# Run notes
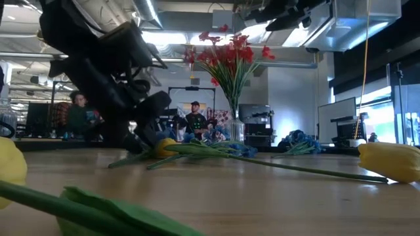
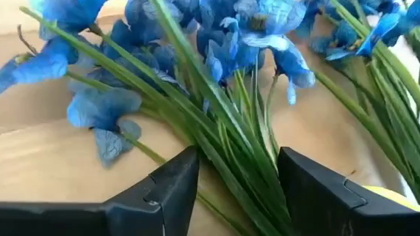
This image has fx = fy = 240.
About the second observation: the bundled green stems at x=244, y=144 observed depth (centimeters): 10
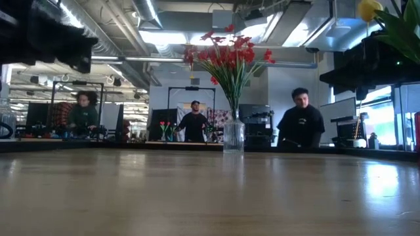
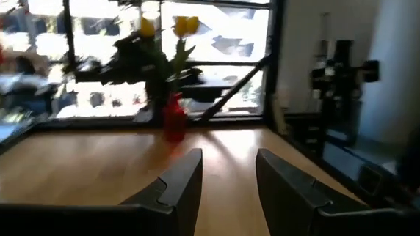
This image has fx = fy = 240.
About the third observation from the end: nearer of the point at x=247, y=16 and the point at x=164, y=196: point at x=164, y=196
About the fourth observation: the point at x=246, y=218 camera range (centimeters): 37
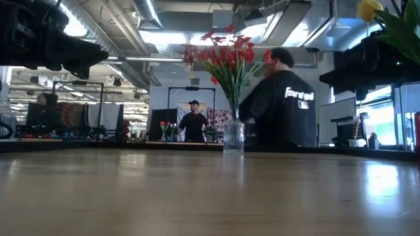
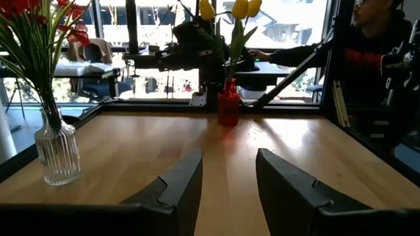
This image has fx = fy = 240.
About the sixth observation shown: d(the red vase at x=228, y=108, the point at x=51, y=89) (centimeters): 43
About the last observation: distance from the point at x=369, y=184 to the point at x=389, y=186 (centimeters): 3
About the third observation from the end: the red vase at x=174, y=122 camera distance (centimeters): 66
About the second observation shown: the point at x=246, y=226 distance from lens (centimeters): 10
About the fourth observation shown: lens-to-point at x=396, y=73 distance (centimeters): 262
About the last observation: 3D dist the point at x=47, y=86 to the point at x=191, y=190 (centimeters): 33
